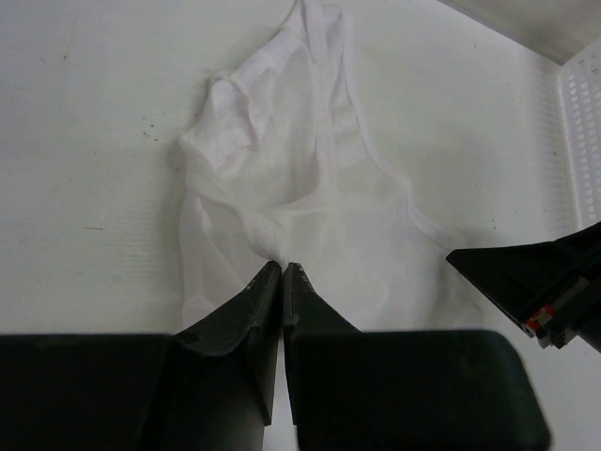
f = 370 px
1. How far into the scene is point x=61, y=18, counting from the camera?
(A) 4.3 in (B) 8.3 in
B
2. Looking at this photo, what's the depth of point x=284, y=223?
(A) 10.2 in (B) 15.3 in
A
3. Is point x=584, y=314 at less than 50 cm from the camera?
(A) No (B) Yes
B
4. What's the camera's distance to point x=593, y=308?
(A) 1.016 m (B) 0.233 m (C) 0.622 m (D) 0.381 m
B
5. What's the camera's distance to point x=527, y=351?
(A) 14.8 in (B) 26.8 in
A
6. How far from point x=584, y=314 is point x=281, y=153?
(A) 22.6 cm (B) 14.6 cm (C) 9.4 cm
A
